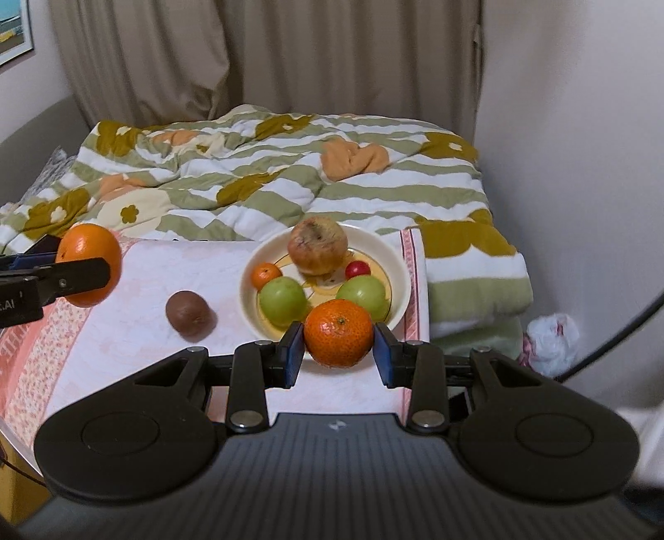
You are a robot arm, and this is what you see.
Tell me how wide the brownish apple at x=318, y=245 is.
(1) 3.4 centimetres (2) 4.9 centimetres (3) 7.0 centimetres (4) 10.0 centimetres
3

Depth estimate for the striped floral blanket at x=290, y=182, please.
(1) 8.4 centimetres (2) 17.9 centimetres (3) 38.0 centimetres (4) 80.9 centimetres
4

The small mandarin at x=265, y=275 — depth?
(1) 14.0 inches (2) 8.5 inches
1

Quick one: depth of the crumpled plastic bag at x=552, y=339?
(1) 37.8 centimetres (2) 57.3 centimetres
2

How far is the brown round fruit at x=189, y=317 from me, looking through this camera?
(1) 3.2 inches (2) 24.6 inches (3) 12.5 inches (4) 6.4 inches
3

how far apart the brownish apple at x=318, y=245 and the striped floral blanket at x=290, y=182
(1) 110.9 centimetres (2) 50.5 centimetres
2

